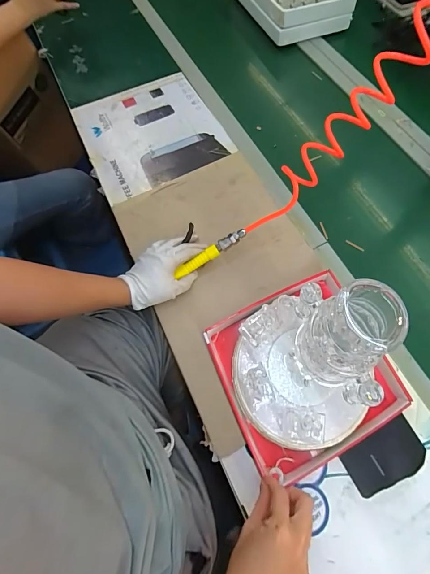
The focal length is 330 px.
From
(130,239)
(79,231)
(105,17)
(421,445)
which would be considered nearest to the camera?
(421,445)

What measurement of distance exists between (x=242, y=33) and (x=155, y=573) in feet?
3.955

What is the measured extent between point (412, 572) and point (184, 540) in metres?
0.296

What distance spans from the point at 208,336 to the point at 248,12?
0.955m

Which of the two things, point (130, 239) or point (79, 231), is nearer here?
point (130, 239)

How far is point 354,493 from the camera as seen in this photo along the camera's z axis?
50.5 cm

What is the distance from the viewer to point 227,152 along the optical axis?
0.708m

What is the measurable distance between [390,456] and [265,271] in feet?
1.108

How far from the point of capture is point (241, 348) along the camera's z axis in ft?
1.720

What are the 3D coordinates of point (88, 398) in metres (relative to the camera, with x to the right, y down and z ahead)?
(-0.126, 0.107, 0.395)

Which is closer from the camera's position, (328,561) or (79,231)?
(328,561)

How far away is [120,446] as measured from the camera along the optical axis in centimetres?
40.6

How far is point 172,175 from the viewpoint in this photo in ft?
2.322

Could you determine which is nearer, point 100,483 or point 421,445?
point 100,483

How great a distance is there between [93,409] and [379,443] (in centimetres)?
40.7

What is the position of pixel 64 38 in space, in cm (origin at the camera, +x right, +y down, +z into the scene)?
(-42.3, -71.1, 88.1)

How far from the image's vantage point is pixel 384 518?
49.3cm

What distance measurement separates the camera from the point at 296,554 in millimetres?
403

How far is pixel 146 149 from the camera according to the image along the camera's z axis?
73.6 centimetres

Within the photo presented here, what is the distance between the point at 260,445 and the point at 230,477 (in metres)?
0.059

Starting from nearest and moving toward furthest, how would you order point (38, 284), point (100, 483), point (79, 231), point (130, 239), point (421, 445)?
point (100, 483) → point (38, 284) → point (421, 445) → point (130, 239) → point (79, 231)

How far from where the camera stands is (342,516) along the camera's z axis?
50.1 cm

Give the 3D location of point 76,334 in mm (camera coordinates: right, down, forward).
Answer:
(-209, 61, 578)
